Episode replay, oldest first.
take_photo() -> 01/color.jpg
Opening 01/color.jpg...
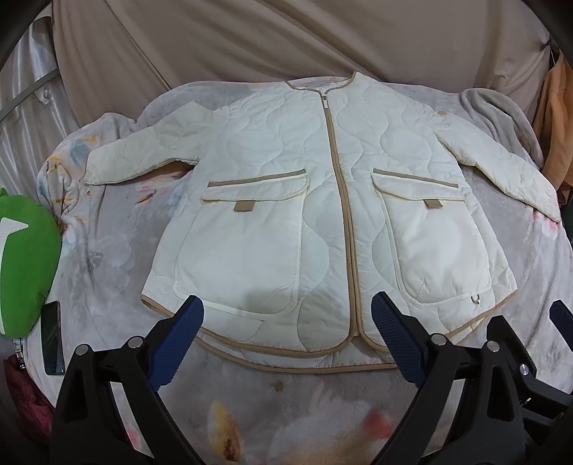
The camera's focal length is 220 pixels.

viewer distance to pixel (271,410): 6.8 inches
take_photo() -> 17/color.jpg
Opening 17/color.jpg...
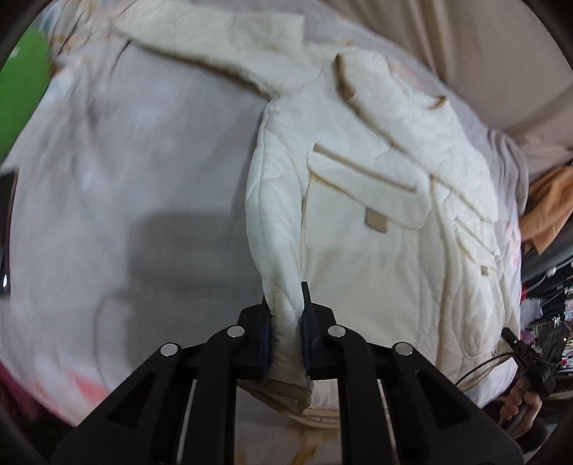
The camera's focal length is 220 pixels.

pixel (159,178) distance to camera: 6.2 inches
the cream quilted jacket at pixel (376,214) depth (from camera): 8.1 inches
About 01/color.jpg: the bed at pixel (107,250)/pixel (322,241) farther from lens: The bed at pixel (107,250)
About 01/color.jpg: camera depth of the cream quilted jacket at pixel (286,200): 11.3 inches
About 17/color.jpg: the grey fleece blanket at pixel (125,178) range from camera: 5.8 inches
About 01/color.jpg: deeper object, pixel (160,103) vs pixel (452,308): Pixel (160,103)
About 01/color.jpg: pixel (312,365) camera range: 7.7 inches
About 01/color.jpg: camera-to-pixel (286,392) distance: 7.2 inches
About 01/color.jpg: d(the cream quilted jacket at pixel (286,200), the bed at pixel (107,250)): 13.2 inches
